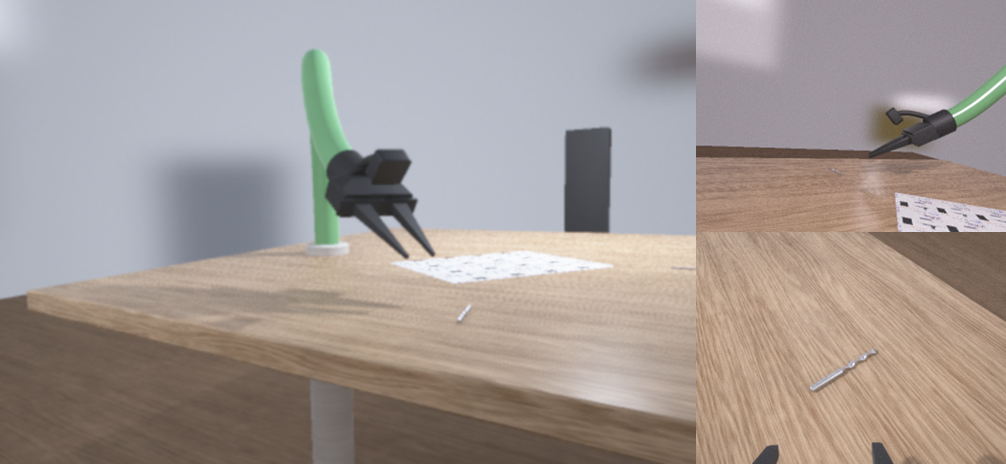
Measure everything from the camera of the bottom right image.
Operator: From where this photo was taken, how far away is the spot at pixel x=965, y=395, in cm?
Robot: ~18.3 cm
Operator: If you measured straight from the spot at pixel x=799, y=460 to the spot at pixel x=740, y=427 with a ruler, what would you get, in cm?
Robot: ~4.4 cm
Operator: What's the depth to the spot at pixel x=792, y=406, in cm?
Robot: ~17.5 cm
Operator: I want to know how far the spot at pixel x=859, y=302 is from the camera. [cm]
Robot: ~26.1 cm
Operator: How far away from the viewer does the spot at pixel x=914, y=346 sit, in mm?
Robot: ~216 mm
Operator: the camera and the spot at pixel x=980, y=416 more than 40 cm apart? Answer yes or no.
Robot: No
